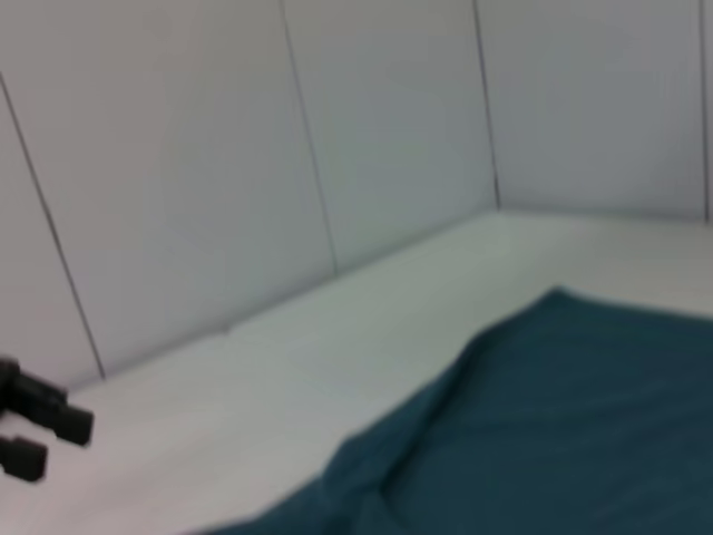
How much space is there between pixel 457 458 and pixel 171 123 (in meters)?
0.565

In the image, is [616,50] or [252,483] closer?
[252,483]

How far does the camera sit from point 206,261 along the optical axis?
919mm

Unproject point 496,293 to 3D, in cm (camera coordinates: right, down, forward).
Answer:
(16.0, 3.0, 81.5)

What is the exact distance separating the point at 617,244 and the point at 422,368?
0.388m

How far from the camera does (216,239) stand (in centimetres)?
92.3

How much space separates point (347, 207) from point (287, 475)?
591mm

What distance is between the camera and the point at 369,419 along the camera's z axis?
592 millimetres

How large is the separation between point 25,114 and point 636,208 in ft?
2.796

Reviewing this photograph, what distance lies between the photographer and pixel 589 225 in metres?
1.001

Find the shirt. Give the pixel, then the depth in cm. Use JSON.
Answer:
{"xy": [557, 424], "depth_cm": 53.0}

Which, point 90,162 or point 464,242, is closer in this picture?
point 90,162

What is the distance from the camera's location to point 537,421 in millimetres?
536

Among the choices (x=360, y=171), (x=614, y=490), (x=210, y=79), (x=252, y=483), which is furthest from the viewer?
(x=360, y=171)

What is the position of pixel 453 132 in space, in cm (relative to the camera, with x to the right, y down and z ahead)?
(15.9, -24.2, 119.1)

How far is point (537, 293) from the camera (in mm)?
793

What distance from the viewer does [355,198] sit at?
107.5 centimetres

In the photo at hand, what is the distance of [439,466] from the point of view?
0.504 metres
